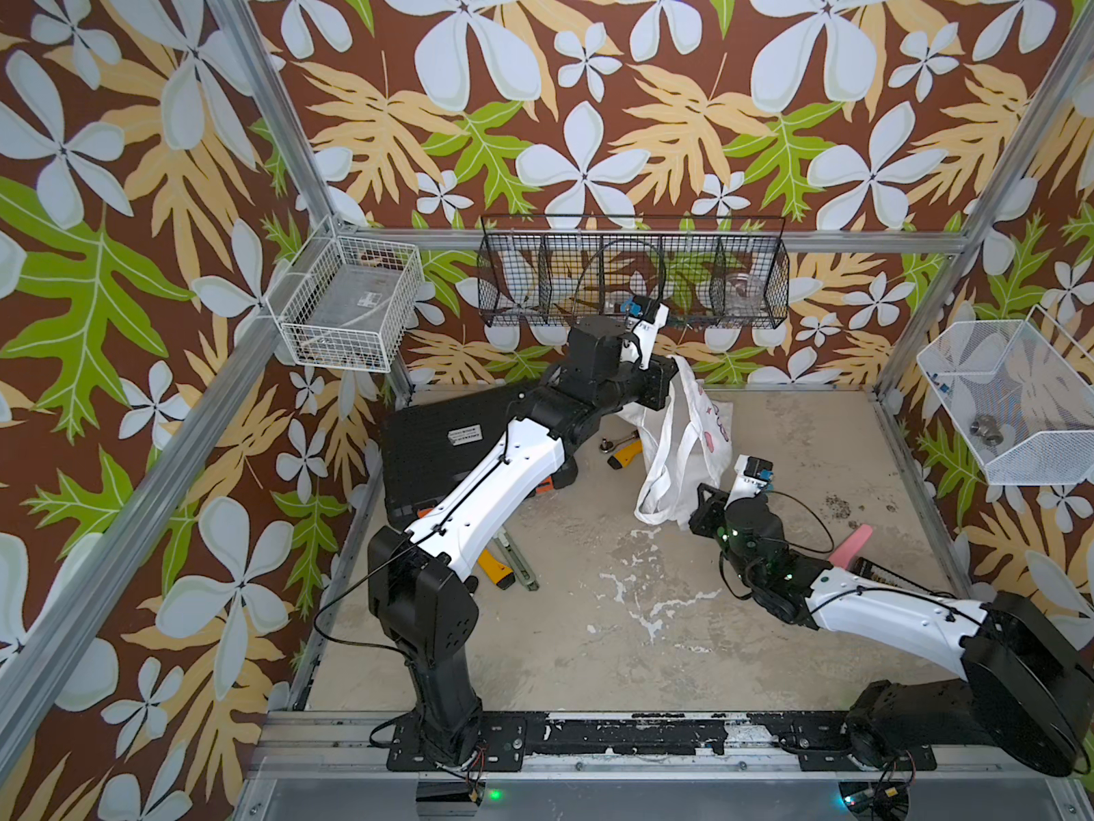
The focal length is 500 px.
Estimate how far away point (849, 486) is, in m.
1.063
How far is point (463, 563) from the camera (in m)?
0.482
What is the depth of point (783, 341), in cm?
117.0
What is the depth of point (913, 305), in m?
1.096
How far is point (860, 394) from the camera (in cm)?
125.4
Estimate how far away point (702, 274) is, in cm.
99.4
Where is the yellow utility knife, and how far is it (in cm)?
(624, 457), 107.3 cm
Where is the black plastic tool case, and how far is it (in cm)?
(446, 442), 103.8 cm
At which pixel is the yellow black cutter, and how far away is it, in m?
(503, 577), 0.910 m
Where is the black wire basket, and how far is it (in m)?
(697, 272), 0.993 m
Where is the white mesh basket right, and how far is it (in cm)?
(1023, 399), 83.4 cm
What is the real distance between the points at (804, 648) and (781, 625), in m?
0.050
